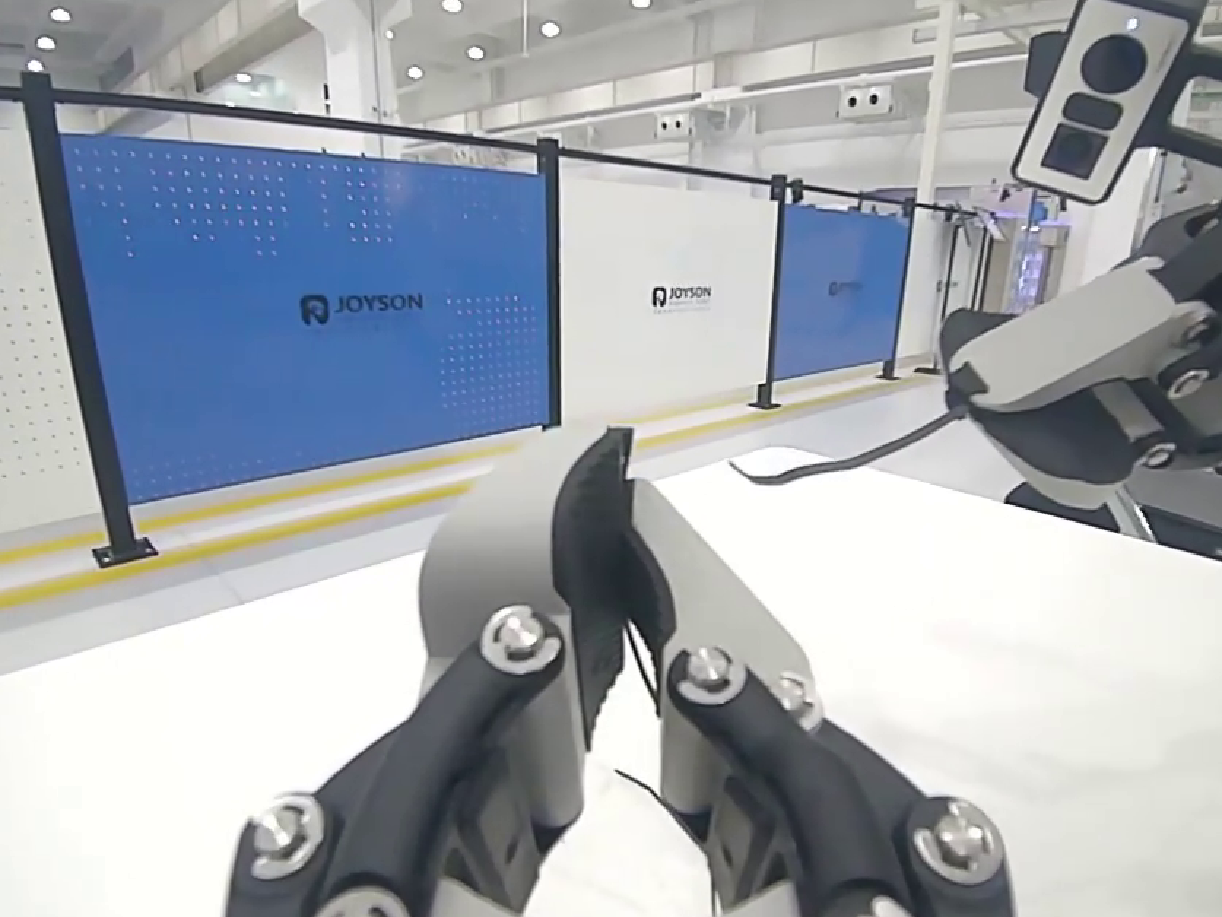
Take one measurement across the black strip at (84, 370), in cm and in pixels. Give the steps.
Real size: about 108.1 cm
Opposite edges: (21, 83), (126, 561)
Size in pixels = sqrt((126 - 21)^2 + (561 - 83)^2) = 489 px
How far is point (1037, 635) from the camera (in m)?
0.429
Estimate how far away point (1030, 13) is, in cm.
445.6
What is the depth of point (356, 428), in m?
2.082
